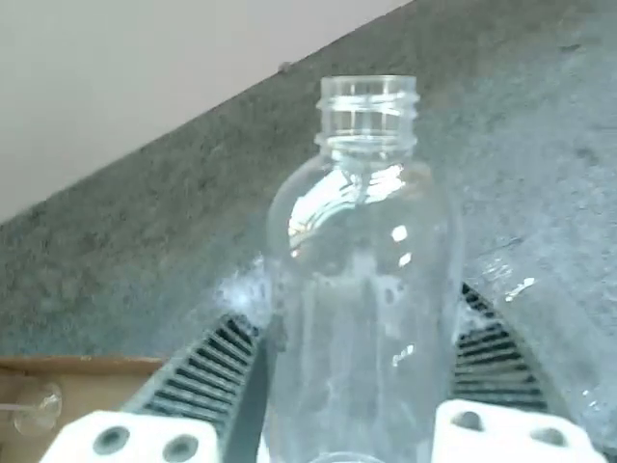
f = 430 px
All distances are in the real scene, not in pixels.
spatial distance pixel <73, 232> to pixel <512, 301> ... 35.9 centimetres
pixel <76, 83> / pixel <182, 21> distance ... 8.9 centimetres
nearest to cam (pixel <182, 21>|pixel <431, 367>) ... pixel <431, 367>
